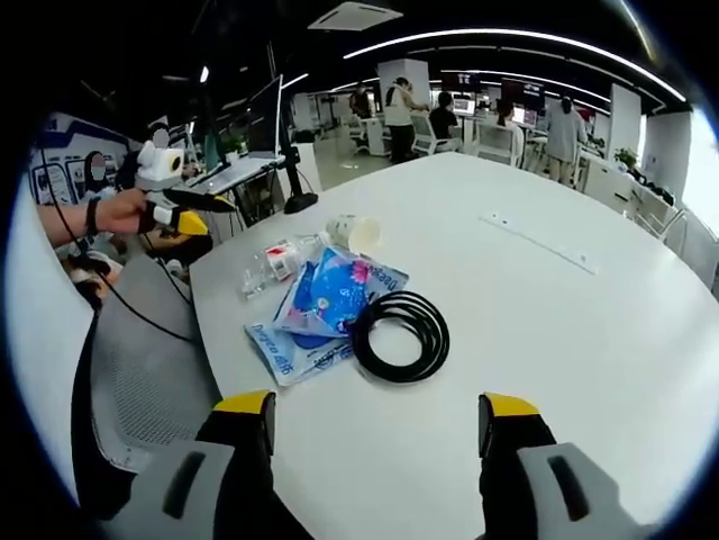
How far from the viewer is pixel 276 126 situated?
0.48 metres

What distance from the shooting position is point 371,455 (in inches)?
7.13

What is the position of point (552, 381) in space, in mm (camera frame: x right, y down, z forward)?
(212, 117, 199)

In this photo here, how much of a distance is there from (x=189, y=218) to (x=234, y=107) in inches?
224.05

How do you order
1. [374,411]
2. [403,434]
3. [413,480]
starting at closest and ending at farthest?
[413,480] < [403,434] < [374,411]

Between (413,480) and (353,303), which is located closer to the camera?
(413,480)

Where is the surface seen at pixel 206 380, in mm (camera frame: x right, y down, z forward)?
(-257, 153, 280)

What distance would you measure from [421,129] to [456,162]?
223.7 centimetres

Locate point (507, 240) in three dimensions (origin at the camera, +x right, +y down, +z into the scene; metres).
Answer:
(0.268, -0.083, 0.409)

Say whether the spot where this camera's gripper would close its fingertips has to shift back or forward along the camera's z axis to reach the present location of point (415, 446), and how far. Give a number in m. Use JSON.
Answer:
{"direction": "forward", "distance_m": 0.056}

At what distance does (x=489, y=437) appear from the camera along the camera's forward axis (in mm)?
70

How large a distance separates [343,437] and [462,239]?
38.3cm

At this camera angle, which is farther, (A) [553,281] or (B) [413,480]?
(A) [553,281]

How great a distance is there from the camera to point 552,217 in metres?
0.47

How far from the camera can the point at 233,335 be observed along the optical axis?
1.003 ft

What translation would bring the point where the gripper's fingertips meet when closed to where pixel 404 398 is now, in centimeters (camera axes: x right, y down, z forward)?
(2.3, 6.5, 9.5)

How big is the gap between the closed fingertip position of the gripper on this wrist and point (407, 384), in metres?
0.12

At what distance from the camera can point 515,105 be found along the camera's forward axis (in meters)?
2.03

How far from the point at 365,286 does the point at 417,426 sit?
7.79 inches

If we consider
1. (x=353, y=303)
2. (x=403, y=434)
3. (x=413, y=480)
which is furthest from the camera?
(x=353, y=303)

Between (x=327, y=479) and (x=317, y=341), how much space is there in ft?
0.54

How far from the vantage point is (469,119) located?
268.5 centimetres

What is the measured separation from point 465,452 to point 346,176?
11.062 feet

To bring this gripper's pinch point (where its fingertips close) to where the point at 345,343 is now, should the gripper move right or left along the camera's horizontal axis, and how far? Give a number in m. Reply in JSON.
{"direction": "left", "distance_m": 0.042}

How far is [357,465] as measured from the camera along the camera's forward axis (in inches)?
6.85

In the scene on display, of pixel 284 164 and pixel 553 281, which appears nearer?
pixel 553 281

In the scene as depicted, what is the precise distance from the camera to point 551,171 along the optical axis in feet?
6.28
